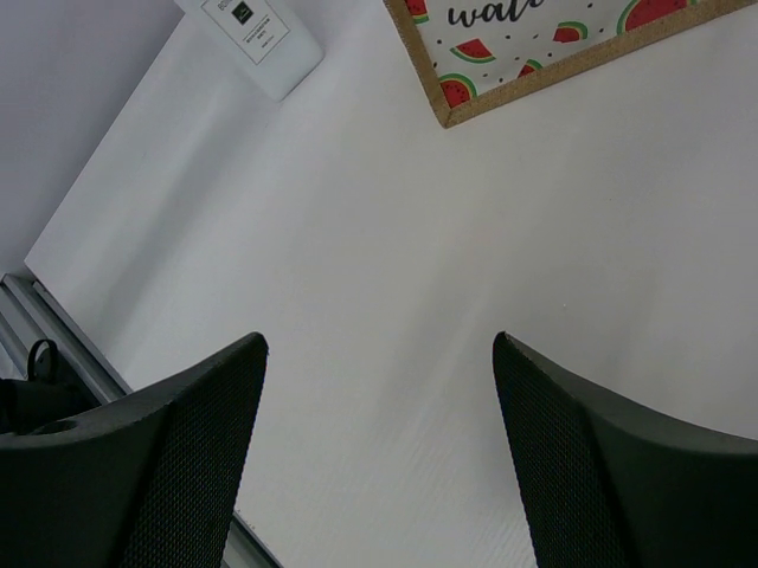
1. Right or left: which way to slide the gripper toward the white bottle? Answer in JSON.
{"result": "left"}
